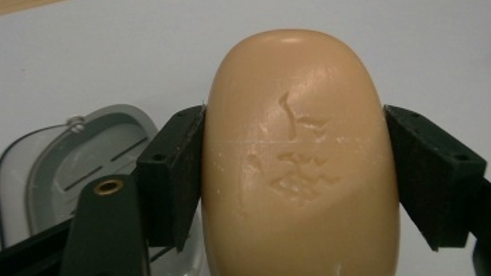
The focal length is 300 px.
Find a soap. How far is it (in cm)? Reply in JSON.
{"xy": [300, 203], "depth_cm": 7.2}
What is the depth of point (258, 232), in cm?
7.0
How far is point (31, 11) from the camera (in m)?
0.312
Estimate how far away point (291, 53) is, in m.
0.089
